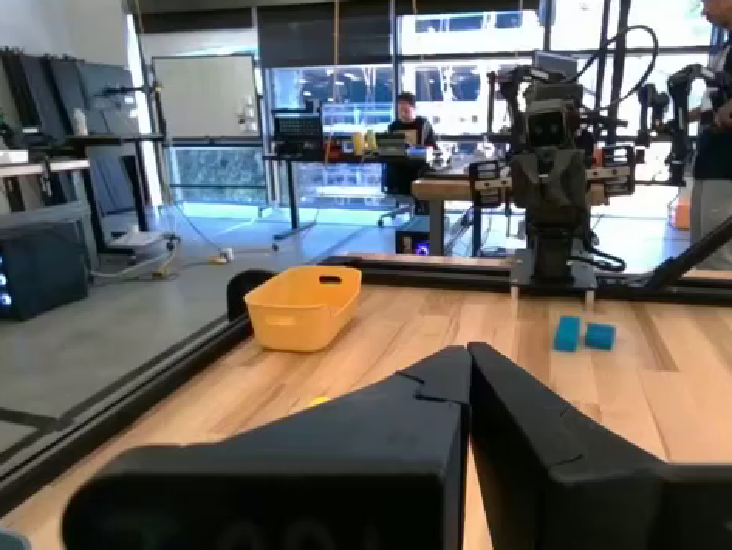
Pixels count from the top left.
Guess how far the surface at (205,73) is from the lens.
201.3 inches.
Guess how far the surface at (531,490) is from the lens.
2.4 inches.
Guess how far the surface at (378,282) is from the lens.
31.6 inches.
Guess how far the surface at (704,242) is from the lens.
25.1 inches.
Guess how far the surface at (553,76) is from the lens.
25.2 inches.
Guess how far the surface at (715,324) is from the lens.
23.2 inches.
